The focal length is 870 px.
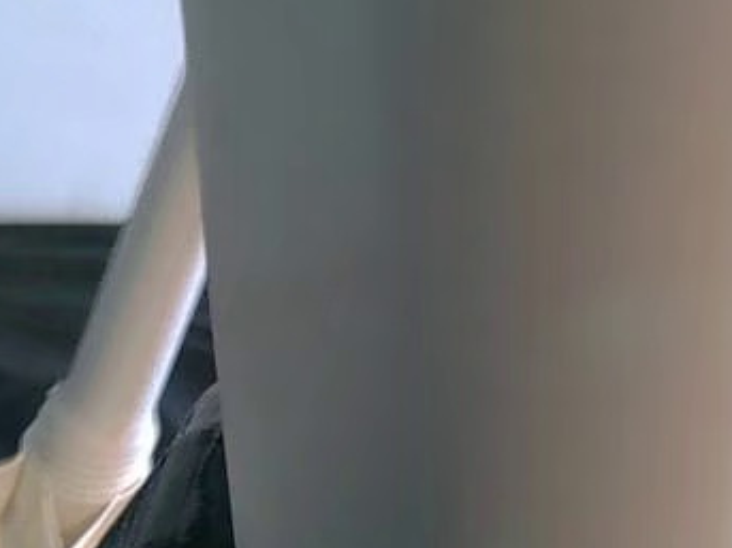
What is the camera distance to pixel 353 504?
2.05 inches

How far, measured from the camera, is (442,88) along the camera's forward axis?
0.047m

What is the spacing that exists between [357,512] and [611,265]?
2.1cm

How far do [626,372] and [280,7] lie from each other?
0.095 feet

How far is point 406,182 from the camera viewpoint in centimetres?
4.9

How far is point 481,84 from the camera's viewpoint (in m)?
0.047

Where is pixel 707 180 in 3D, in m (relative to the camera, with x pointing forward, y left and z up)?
(0.048, -0.019, 0.005)

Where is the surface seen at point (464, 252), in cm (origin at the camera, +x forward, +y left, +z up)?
(4.9, -0.5, 0.1)

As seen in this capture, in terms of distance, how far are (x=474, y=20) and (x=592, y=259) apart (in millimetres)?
14

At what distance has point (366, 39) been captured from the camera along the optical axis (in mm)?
48

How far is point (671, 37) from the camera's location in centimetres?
4.6

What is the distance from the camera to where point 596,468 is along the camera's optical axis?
51 mm

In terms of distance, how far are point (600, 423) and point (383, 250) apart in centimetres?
1.6

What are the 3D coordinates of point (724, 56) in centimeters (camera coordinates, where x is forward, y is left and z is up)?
(4.7, -1.9, 1.1)

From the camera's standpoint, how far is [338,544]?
0.172 feet

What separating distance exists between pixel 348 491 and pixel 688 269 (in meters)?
0.024

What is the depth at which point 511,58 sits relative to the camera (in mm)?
46
